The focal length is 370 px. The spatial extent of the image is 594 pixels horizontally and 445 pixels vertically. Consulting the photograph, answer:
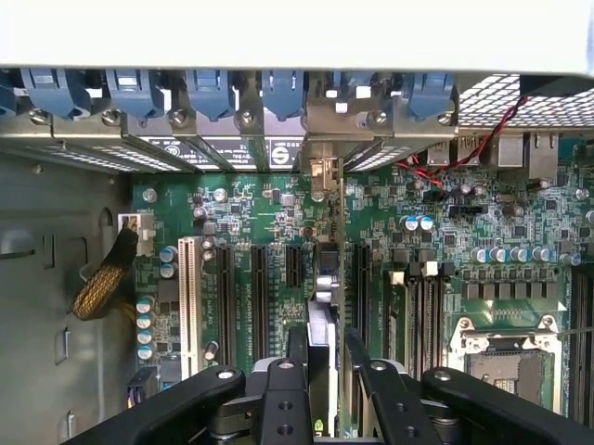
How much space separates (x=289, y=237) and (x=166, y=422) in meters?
0.15

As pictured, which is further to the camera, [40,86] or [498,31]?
[40,86]

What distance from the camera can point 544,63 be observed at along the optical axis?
0.07m

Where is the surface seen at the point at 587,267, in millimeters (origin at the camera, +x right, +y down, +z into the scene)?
(186, 26, 230)

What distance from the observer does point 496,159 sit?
201mm

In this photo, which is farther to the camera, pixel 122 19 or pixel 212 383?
pixel 212 383

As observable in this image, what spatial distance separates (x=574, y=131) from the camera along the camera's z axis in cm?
19.2

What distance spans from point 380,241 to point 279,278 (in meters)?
0.07

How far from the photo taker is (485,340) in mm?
229

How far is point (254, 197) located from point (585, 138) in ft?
0.66

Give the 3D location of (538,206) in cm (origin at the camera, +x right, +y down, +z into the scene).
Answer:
(15.4, -1.3, 23.0)

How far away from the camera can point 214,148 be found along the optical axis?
141mm

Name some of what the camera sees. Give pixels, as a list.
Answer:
- gpu (321,319)

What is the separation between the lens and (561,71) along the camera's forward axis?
7.2 centimetres

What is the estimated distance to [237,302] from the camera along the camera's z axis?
0.22 meters

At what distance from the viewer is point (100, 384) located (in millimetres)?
190

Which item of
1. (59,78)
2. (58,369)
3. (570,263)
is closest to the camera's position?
(59,78)

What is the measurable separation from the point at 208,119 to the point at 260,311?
139mm
